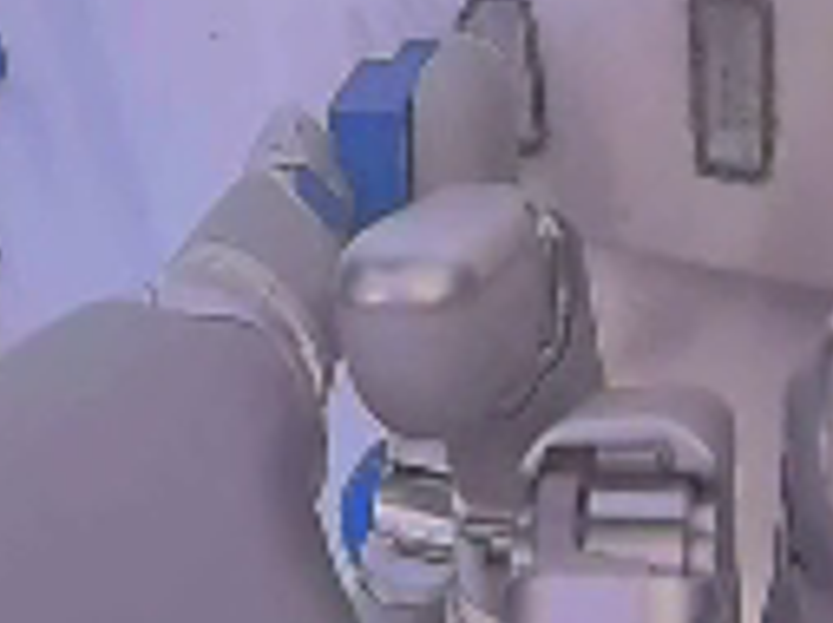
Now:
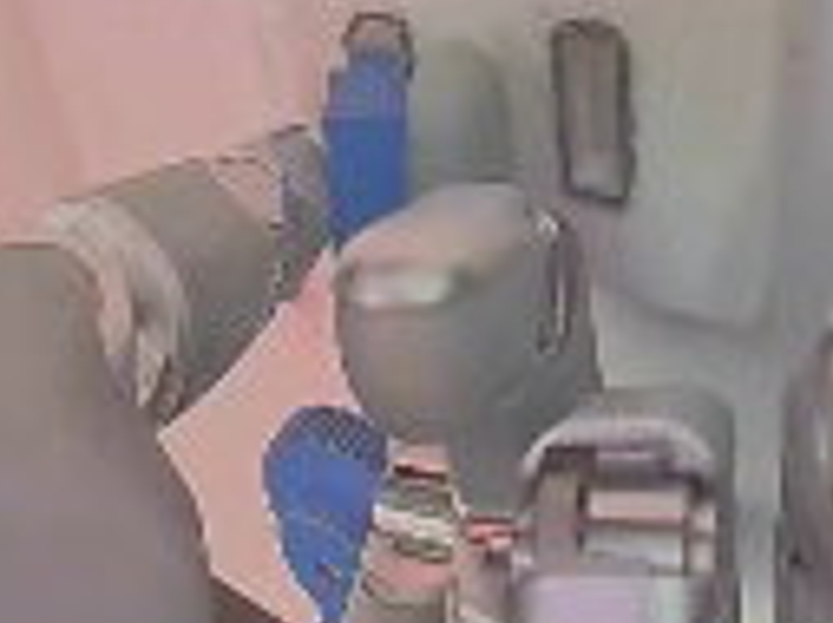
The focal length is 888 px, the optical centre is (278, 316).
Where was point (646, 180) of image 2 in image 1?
[786, 147]
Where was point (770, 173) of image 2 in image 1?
out of view
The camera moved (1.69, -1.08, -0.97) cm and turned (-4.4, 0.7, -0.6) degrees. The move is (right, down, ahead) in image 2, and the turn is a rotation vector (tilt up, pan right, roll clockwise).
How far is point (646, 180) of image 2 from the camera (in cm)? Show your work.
Match in image 1: (786, 147)
Lens distortion: too large to triangulate
Estimated depth ≈ 12.1 cm
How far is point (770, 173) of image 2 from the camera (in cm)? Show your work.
Match in image 1: out of view, so can't triangulate
Estimated depth ≈ 10.7 cm
